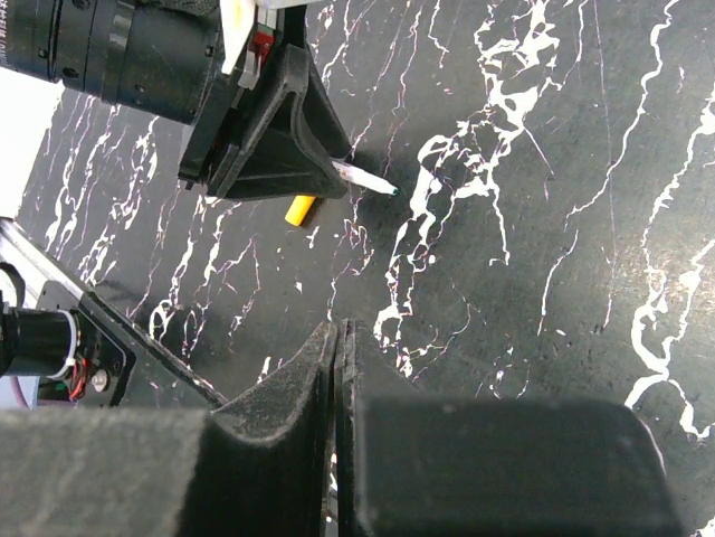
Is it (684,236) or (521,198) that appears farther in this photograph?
(521,198)

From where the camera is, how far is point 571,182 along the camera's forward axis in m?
0.235

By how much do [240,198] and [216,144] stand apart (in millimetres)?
45

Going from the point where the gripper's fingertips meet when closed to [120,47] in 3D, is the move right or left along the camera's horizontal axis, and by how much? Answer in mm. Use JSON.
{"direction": "left", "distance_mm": 89}

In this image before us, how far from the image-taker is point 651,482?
3.0cm

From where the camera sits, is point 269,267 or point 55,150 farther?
point 55,150

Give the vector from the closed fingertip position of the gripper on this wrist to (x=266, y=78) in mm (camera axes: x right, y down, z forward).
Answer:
(-34, -100, 60)

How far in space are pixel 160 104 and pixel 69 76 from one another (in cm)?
3.5

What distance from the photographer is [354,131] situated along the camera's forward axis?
0.322 meters

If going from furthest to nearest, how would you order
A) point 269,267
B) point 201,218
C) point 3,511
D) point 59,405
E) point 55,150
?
point 55,150 > point 59,405 > point 201,218 > point 269,267 > point 3,511

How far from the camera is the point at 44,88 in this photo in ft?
2.081

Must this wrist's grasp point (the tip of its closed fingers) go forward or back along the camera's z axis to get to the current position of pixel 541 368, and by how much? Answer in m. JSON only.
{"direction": "forward", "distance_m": 0.078}

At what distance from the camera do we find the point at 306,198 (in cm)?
32.3

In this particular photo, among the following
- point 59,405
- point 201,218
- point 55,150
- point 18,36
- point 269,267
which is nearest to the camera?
point 18,36

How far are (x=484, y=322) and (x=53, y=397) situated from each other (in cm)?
44.3

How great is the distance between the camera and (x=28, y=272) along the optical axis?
576 mm

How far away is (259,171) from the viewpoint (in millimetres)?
264

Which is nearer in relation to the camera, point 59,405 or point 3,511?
point 3,511

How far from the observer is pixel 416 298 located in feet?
0.895

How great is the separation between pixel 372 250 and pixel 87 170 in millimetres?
400

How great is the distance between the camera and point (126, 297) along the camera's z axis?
44.4cm

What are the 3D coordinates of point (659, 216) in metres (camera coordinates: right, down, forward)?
(0.134, -0.023, 0.210)

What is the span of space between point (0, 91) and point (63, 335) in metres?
0.368

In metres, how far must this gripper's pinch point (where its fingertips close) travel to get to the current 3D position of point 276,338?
0.188

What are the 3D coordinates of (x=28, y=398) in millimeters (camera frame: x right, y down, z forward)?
(-341, 135, 502)

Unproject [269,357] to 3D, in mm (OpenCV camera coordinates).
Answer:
(-59, 60, 329)

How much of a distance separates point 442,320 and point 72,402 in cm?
38.6
